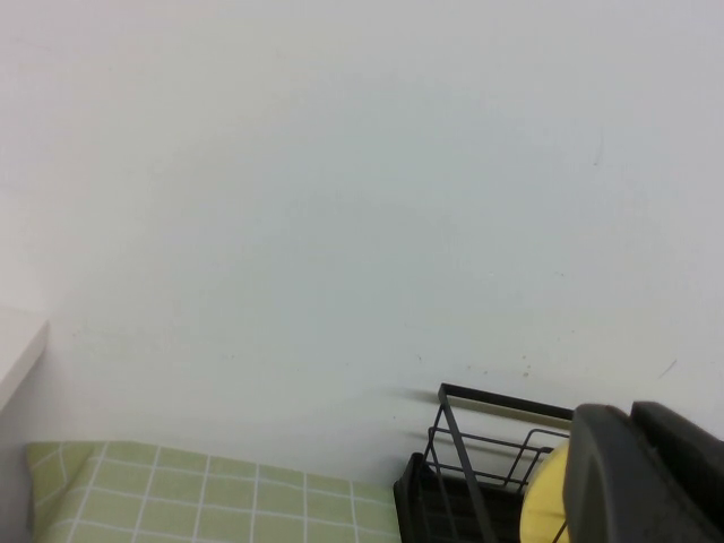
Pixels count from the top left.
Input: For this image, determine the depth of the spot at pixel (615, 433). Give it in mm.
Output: 97
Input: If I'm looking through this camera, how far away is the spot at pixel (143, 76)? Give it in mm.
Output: 558
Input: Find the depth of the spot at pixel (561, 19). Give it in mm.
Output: 550
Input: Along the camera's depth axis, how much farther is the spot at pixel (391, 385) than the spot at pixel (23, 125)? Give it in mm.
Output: 129
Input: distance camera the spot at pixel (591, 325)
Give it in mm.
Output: 679
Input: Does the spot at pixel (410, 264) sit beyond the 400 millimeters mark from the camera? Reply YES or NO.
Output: YES
